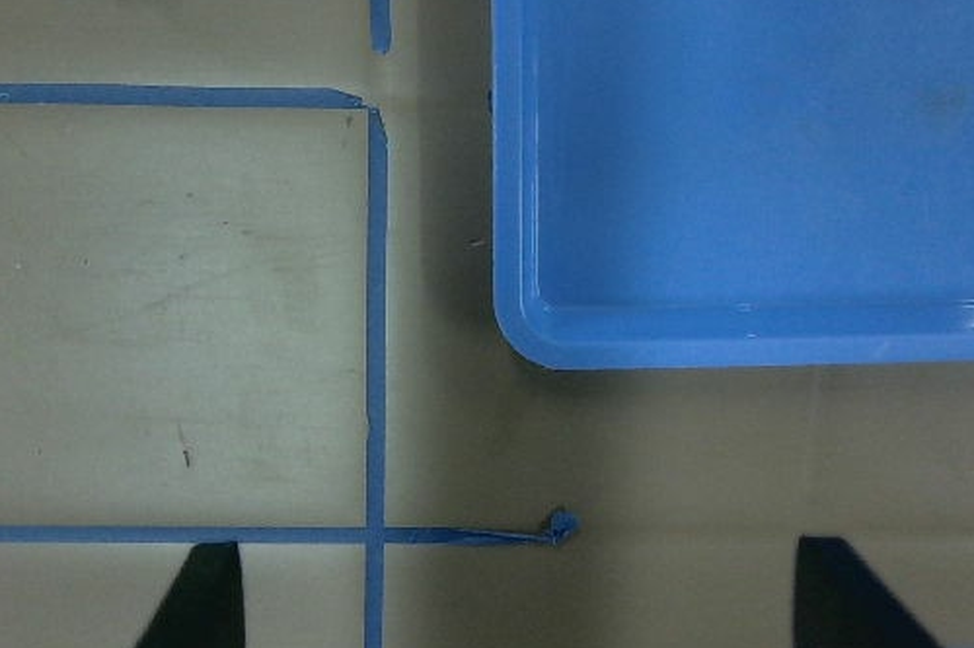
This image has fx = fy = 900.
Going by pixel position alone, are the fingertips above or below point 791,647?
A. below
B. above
B
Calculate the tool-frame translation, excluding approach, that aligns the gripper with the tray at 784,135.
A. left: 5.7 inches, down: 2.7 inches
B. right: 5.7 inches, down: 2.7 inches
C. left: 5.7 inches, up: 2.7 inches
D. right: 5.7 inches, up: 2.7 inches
D
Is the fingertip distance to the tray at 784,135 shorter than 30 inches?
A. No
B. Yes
B
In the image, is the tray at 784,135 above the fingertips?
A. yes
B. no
A
